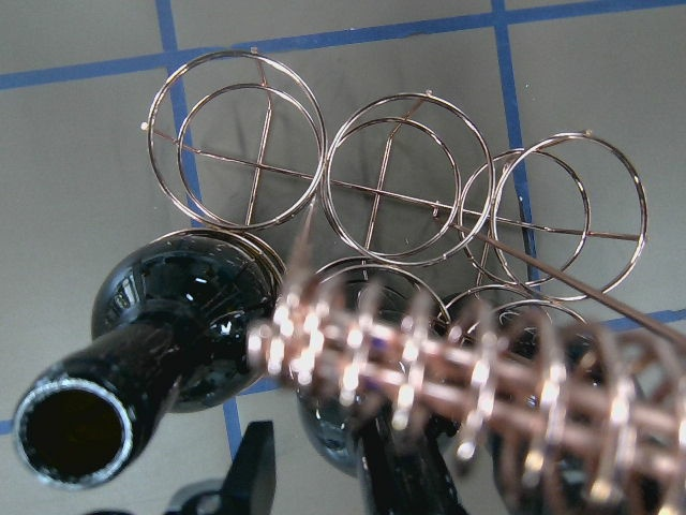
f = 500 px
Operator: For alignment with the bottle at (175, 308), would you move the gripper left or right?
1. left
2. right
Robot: 1
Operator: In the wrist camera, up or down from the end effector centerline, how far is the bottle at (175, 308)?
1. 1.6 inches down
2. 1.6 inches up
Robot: 2
